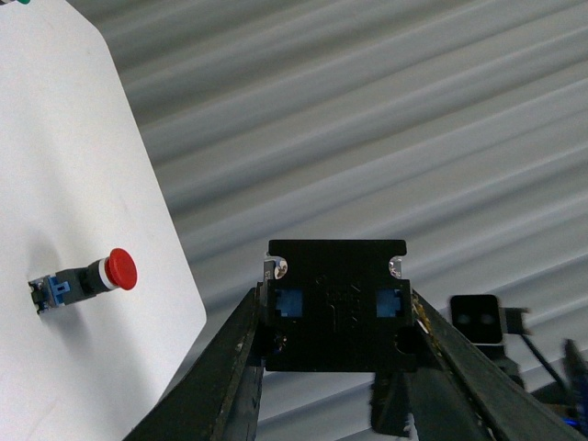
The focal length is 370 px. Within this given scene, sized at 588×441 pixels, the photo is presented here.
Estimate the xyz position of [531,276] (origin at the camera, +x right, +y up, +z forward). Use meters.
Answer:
(0.595, -0.125, 0.909)

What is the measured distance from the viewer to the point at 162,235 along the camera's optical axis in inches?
26.71

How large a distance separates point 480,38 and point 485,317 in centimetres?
85.7

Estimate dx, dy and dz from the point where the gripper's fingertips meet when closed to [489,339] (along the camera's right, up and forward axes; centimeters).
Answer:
(13.6, -6.3, 16.9)

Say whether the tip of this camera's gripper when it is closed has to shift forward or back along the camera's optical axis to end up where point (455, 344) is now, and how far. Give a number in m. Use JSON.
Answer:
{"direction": "back", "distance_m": 0.026}

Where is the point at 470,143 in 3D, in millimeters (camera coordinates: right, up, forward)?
(431, 200, 888)

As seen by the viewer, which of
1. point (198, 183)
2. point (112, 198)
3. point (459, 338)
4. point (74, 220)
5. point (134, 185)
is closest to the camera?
point (459, 338)

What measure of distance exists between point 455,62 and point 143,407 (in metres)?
0.944

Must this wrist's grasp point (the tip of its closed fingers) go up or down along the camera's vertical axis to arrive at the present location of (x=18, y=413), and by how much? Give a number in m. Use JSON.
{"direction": "down", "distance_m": 0.103}

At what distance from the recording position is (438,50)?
87.7 centimetres

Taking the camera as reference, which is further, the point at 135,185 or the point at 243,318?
the point at 135,185

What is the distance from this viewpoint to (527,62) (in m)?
0.886

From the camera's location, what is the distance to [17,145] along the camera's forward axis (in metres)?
0.333

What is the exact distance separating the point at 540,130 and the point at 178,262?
908 mm

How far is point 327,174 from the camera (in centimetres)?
87.4

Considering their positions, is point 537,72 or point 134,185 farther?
point 537,72

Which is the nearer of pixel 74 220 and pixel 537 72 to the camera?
pixel 74 220

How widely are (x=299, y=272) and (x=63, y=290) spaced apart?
0.271 meters

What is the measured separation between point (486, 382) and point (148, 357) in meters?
0.444

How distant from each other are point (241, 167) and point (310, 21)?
384 mm

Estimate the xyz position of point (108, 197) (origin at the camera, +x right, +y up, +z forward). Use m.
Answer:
(-0.239, 0.037, 0.471)

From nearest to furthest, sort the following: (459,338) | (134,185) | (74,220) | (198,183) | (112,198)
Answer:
(459,338), (74,220), (112,198), (134,185), (198,183)

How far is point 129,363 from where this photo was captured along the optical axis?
1.277ft

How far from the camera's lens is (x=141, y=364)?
41.2cm

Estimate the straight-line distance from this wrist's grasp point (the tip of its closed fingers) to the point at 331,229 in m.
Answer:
0.781

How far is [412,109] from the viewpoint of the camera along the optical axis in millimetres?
879

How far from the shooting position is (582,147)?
35.40 inches
